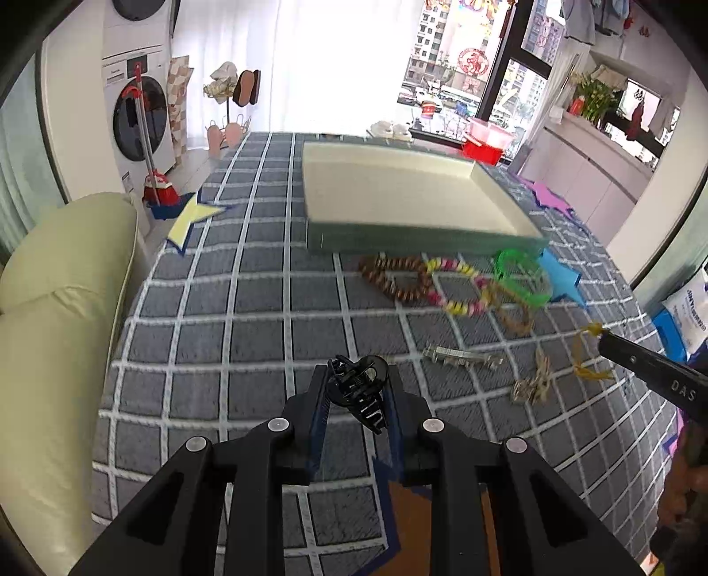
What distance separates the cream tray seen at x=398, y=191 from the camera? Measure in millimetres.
326mm
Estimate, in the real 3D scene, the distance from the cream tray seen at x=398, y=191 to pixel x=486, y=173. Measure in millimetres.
178mm
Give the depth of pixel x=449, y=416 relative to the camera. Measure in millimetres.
163mm
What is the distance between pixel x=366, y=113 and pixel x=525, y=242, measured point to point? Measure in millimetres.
1756mm
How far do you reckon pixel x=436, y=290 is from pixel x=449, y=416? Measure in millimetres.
109mm
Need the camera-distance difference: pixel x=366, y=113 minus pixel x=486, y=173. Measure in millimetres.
1158mm
